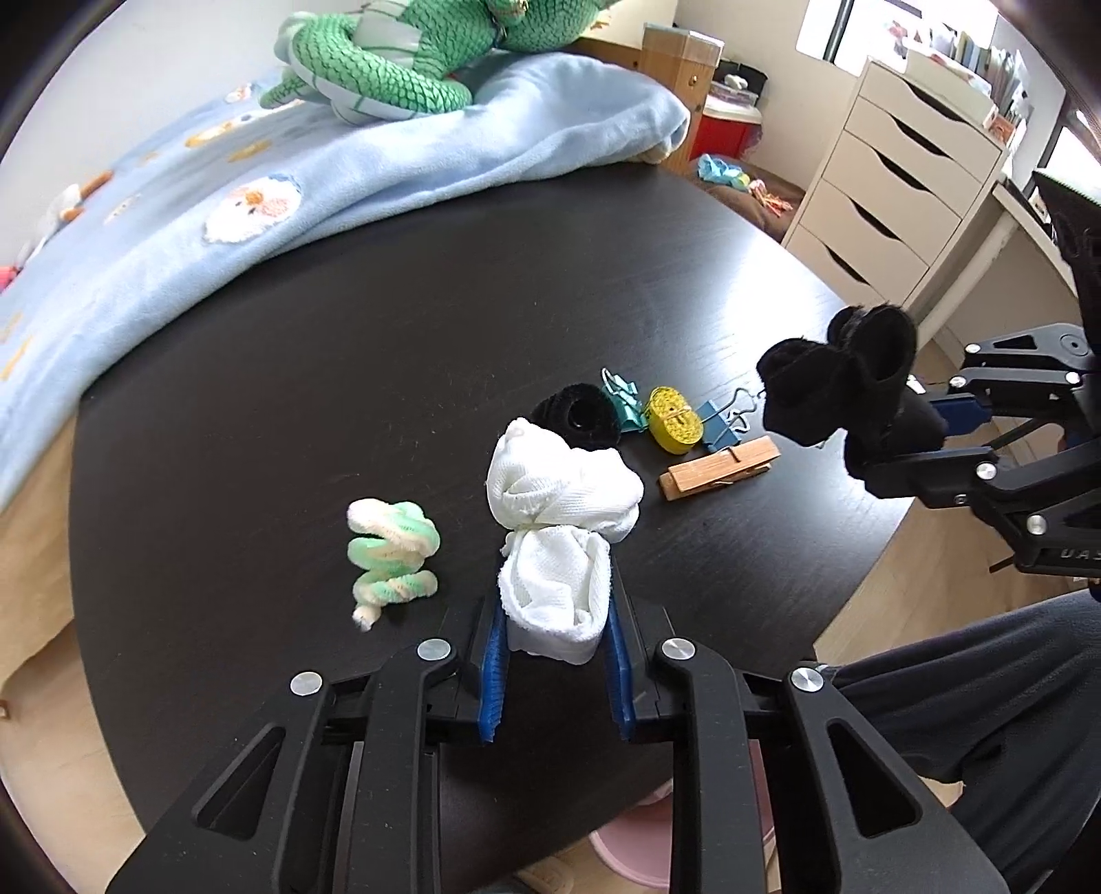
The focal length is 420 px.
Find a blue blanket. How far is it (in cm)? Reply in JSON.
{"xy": [274, 200], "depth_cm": 21.8}
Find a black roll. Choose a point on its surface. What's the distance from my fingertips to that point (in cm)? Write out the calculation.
Where the fingertips would meet: pixel (553, 576), depth ≈ 13.1 cm
Black roll: pixel (578, 419), depth ≈ 17.8 cm
Ahead = object depth - fingertip depth = 17.8 - 13.1 = 4.7 cm
Right of the fingertips ≈ 1.0 cm
Down from the fingertips ≈ -5.4 cm
Straight-line distance = sqrt(ahead^2 + right^2 + down^2) = sqrt(4.7^2 + 1.0^2 + (-5.4)^2) = 7.2 cm
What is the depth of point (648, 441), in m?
0.191
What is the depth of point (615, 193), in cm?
30.6
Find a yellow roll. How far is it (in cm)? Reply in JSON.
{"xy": [677, 429], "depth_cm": 18.1}
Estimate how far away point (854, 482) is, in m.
0.193
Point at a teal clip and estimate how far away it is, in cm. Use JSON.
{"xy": [623, 406], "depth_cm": 18.3}
